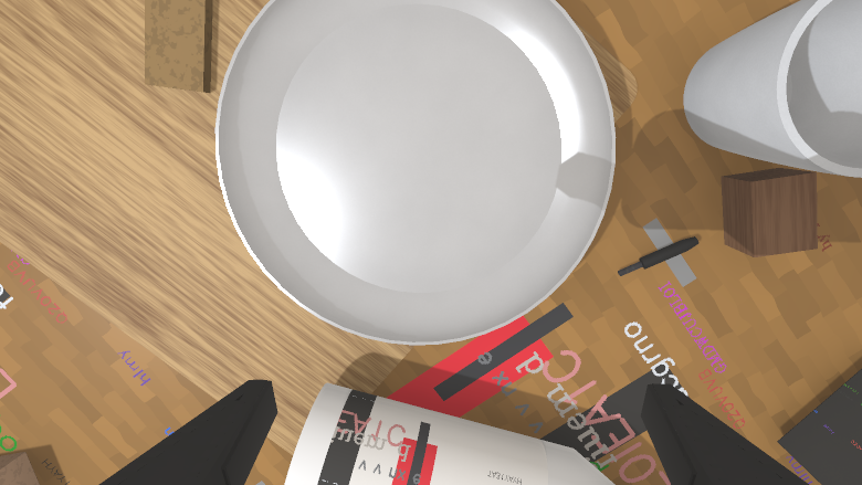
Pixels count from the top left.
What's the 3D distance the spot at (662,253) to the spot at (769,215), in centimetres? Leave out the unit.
5.3
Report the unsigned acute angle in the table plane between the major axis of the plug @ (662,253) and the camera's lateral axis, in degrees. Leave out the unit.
26
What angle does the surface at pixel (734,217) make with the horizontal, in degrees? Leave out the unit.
90
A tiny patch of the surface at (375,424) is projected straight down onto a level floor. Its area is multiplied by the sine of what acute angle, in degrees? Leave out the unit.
20
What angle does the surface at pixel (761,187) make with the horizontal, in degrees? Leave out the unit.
1
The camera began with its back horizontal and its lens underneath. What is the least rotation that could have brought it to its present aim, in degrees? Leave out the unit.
15
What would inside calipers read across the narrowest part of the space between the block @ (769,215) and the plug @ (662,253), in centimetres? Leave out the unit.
1.6
